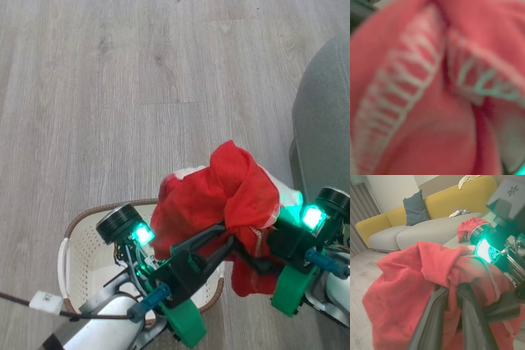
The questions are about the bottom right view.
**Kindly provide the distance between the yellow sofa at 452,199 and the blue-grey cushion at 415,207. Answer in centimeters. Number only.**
62.8

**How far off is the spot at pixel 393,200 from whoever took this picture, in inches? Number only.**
117.2

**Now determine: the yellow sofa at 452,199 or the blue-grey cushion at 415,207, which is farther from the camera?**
blue-grey cushion

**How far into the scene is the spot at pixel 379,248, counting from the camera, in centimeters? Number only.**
247.8

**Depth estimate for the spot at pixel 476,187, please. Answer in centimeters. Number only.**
122.5

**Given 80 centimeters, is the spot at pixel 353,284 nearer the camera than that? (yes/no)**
No

